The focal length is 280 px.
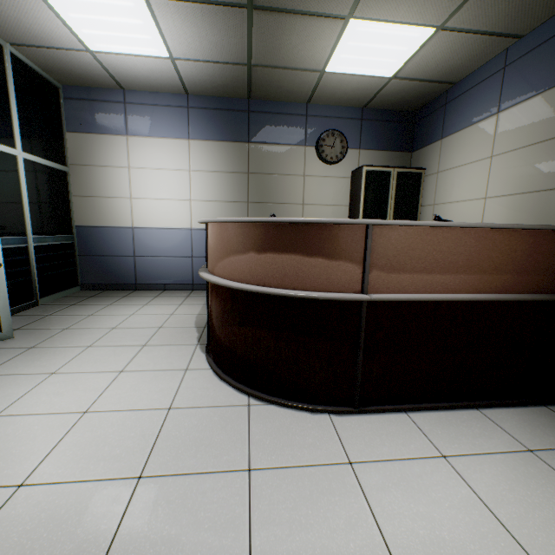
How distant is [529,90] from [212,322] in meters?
4.10

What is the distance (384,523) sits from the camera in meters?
1.10

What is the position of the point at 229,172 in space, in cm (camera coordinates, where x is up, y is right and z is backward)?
(184, -84, -486)

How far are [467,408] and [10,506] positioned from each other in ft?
8.04

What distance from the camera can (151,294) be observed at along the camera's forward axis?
15.5 ft

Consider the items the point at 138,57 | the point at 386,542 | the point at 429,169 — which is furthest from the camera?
the point at 429,169

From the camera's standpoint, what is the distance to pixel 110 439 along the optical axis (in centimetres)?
150

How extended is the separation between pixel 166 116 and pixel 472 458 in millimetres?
5581

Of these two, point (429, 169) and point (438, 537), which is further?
point (429, 169)

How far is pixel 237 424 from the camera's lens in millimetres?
1637

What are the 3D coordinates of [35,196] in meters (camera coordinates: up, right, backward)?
(1.13, -3.38, -3.87)

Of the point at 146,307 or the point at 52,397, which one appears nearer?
the point at 52,397

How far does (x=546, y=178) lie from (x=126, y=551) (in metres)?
4.24

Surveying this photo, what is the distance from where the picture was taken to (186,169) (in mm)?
4777

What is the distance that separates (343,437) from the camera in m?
1.55

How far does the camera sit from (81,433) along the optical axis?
154cm

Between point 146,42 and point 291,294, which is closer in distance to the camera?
point 291,294

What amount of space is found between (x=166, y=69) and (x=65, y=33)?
1.12 m

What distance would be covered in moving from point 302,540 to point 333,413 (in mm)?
757

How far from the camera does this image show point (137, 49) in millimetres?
3438

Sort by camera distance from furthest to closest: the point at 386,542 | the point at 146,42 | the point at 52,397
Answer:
the point at 146,42 > the point at 52,397 > the point at 386,542

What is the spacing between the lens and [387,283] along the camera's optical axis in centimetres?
164

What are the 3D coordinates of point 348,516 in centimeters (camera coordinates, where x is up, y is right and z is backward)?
(-97, 29, -112)
